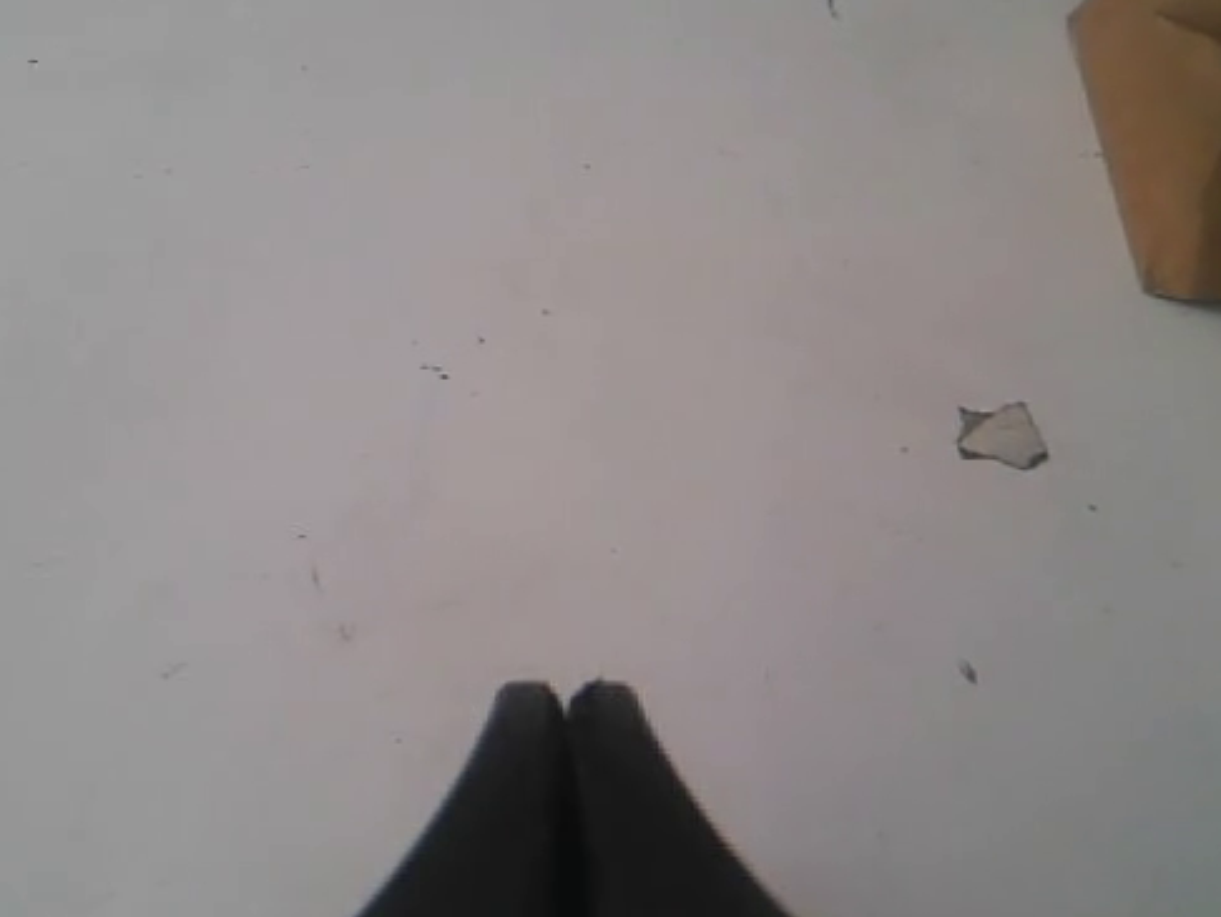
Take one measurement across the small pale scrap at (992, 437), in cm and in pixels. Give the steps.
True size: about 2.1 cm
Opposite edges: (958, 437), (1041, 437)
Apparent size = 1041 - 958 = 83 px
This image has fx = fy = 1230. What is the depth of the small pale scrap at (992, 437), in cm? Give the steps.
Depth = focal length * true size / apparent size = 1230 * 2.1 / 83 = 31.1 cm
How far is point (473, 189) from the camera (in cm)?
38.5
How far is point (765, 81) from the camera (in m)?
0.427
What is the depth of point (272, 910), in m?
0.235
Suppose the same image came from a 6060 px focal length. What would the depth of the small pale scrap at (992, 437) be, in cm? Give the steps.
Depth = focal length * true size / apparent size = 6060 * 2.1 / 83 = 153.3 cm
